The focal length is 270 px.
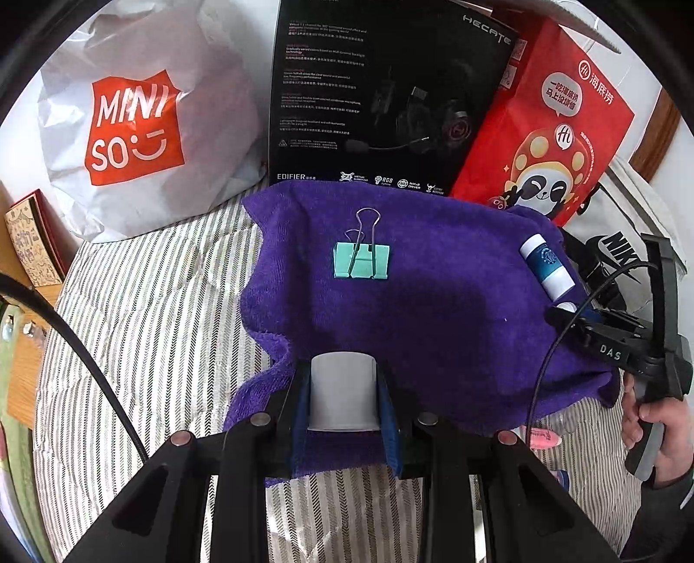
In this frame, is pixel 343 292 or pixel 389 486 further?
pixel 343 292

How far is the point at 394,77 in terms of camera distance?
0.164 m

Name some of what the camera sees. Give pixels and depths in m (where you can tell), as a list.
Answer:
- small patterned book (28, 243)
- white Miniso bag (130, 130)
- black headset box (382, 100): 0.184 m
- striped bed cover (143, 312): 0.167 m

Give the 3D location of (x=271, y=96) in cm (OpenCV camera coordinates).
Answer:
(-6.0, -17.3, 17.0)

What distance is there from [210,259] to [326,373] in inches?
6.24

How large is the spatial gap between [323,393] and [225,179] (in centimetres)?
21.2

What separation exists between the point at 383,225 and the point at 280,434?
0.205 metres

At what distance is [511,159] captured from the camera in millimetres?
217

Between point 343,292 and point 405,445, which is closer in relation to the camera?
point 405,445

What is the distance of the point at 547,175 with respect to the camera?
0.226 meters

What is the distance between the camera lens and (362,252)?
19.7 cm

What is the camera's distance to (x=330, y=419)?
0.090 m

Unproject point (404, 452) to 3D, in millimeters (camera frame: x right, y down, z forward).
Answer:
(17, 43, 65)

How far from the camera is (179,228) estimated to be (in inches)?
8.46

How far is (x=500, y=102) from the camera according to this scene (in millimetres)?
170

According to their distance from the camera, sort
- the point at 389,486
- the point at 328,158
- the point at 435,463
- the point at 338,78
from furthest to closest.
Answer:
the point at 328,158 → the point at 338,78 → the point at 389,486 → the point at 435,463

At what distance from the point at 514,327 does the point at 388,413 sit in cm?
19.0

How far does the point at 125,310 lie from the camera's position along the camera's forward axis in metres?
0.164
